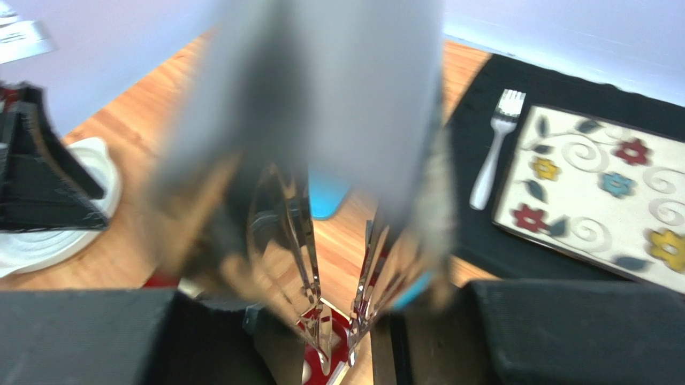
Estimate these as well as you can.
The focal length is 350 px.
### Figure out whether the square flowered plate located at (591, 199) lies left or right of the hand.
Aligning the TCP with the square flowered plate located at (591, 199) requires a shift to the right.

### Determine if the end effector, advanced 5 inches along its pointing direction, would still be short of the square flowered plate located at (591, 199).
yes

